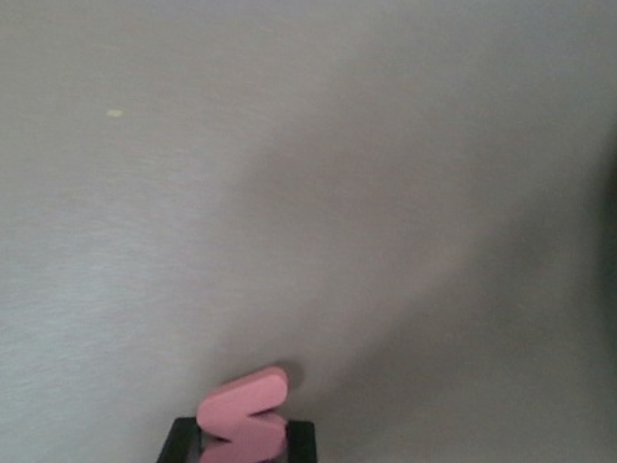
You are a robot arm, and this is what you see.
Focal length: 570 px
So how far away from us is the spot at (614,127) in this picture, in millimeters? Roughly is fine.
155
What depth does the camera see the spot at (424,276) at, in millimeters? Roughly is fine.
159
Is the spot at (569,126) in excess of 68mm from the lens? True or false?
true
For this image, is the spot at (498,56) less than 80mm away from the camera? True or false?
false
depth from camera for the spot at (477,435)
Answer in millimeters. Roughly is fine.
160
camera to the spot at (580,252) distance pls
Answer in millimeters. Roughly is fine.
156
